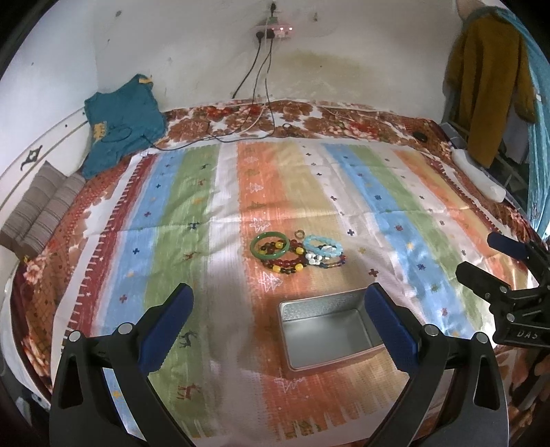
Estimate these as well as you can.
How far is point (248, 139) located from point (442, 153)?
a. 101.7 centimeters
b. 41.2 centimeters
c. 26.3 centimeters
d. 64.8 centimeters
a
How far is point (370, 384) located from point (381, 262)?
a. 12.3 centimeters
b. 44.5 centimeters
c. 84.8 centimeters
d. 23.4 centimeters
d
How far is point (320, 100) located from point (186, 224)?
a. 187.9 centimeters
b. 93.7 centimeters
b
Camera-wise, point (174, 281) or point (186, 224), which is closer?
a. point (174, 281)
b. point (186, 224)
a
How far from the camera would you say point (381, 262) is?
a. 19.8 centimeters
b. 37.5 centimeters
b
